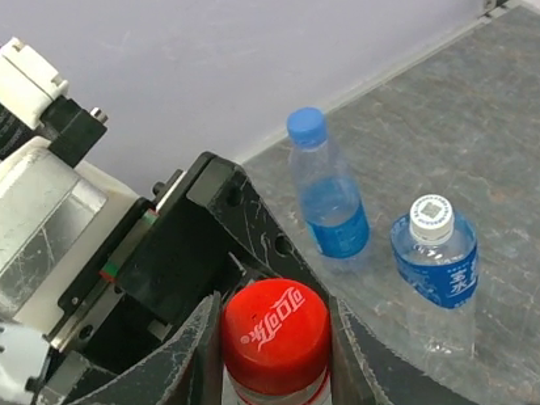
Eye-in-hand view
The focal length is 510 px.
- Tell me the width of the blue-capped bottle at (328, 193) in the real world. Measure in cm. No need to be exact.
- around 5 centimetres
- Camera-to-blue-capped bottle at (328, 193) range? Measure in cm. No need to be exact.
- around 48 centimetres
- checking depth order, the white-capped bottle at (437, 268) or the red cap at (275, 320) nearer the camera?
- the red cap
